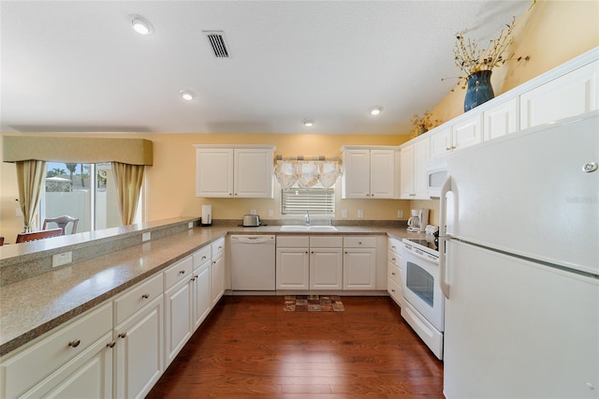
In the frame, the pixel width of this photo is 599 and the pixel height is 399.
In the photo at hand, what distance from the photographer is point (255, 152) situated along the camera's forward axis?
326cm

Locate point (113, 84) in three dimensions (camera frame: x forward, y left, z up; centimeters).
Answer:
(260, 225, 139)

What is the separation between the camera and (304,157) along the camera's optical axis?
350 cm

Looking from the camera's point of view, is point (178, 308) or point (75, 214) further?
point (75, 214)

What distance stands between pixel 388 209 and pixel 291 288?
2.02m

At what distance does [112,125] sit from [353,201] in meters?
4.02

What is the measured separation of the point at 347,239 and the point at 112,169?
12.6 ft

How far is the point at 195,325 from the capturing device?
2029 mm

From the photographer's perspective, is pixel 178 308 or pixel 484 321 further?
pixel 178 308

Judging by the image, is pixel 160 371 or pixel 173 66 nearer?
pixel 160 371

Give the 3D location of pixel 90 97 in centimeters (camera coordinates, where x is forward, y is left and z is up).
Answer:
(280, 273, 132)

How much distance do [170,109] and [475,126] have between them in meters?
3.63

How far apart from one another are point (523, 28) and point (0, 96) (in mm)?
5878

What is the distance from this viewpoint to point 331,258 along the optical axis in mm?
2971

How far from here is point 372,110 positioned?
9.94 ft

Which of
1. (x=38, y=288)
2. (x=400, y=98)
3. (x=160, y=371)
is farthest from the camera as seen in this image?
(x=400, y=98)

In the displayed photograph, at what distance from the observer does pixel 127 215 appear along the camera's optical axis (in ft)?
11.4

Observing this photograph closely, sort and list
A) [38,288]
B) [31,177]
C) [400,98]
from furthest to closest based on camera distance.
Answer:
[31,177] → [400,98] → [38,288]

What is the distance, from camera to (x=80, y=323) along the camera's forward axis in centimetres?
92

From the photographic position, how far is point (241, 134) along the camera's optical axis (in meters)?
3.58

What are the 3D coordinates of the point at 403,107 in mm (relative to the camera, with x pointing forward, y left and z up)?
(3023, -1468, 1297)

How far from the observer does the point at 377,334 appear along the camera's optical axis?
2.18m

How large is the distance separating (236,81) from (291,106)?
777 mm
